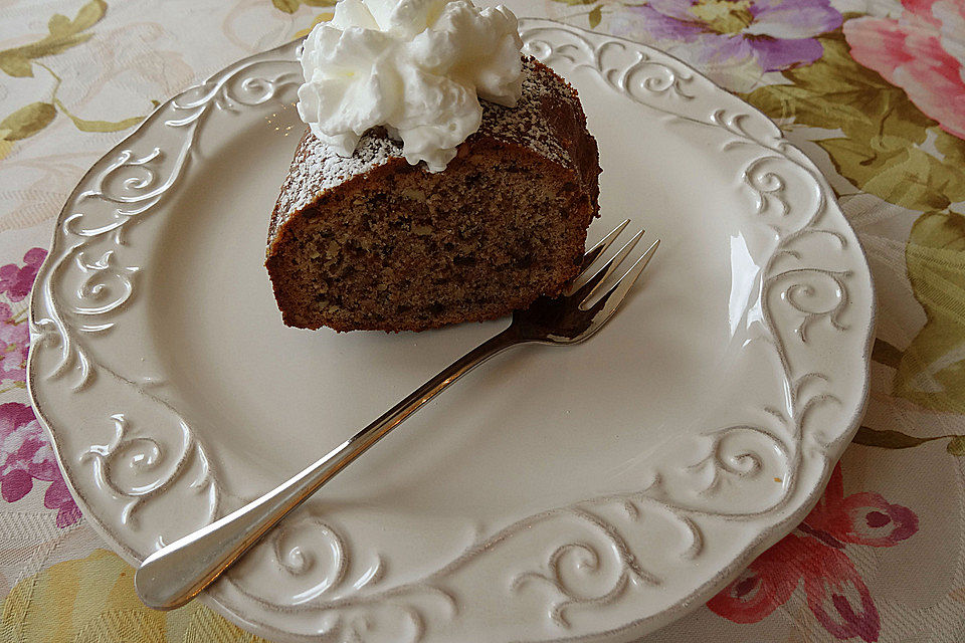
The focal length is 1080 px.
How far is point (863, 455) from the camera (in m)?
0.251
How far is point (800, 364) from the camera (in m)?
0.253
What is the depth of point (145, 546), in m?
0.224
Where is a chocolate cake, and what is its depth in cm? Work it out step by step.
Pixel: (437, 221)
Endpoints: (271, 278), (597, 164)
Span in pixels = √((597 − 271)² + (278 − 164)²) = 345 px
Physical span ≈ 8.5 cm
Distance = focal length × physical span ÷ span in pixels = 1080 × 8.5 ÷ 345 = 26.6 cm
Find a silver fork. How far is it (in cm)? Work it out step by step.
Pixel: (274, 505)
Endpoints: (138, 594), (656, 244)
Span in pixels = √((656 − 138)² + (594 − 244)²) = 625 px
Physical span ≈ 13.5 cm
Distance = focal length × physical span ÷ span in pixels = 1080 × 13.5 ÷ 625 = 23.3 cm
